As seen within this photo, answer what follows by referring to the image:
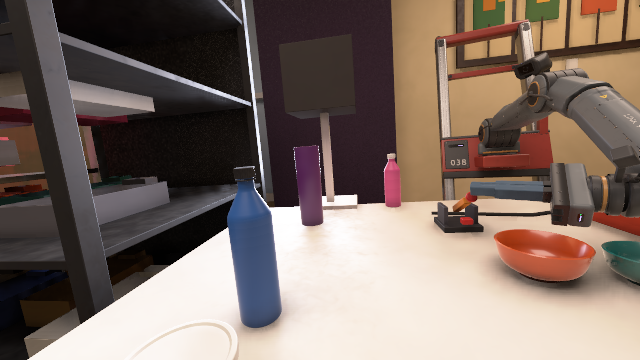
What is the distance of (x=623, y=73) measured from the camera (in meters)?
1.968

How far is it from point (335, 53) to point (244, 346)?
2.626ft

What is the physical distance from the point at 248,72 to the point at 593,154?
9.124 ft

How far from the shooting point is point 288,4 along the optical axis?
201.9cm

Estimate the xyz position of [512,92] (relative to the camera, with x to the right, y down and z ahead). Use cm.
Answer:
(161.7, -73.5, 209.9)

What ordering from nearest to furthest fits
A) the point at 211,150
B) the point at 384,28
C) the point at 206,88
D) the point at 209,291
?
the point at 209,291 < the point at 206,88 < the point at 211,150 < the point at 384,28

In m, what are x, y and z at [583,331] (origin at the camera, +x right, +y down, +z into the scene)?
(0.311, 0.179, 0.295)

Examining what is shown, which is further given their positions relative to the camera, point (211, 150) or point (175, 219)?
point (211, 150)

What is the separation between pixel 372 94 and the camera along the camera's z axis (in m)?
2.028

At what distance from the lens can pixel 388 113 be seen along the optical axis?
203.2 centimetres

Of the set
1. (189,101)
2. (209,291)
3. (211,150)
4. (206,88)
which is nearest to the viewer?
(209,291)

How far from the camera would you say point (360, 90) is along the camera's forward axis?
2.037 metres

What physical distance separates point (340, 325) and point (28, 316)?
1.243 meters

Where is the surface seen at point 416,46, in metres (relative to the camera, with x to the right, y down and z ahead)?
(0.832, -1.150, 2.153)

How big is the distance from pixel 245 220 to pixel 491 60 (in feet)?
8.291

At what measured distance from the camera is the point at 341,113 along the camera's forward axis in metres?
1.008

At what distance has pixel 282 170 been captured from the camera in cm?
223.5

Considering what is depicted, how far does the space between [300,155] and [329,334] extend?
49.2cm

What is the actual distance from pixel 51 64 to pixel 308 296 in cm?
58.2

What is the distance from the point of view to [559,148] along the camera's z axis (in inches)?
83.07

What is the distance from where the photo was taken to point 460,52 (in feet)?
6.839

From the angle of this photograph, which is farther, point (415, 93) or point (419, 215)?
point (415, 93)

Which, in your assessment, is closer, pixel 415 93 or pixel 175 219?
pixel 175 219
